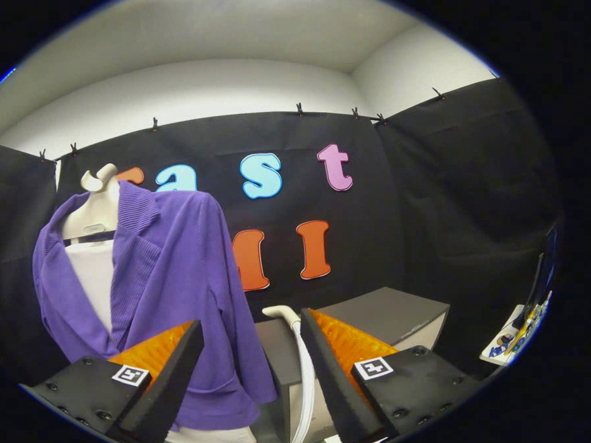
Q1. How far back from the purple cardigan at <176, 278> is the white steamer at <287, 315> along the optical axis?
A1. 0.33 m

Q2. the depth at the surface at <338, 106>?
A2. 1.93 m

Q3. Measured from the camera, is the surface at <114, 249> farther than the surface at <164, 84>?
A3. no

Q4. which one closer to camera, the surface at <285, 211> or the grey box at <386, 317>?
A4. the grey box at <386, 317>

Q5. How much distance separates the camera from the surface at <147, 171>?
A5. 0.87 m

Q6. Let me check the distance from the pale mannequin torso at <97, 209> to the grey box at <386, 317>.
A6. 0.78 m

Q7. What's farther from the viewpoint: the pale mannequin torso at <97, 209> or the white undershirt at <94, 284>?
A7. the pale mannequin torso

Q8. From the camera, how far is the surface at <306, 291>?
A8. 1.06 m

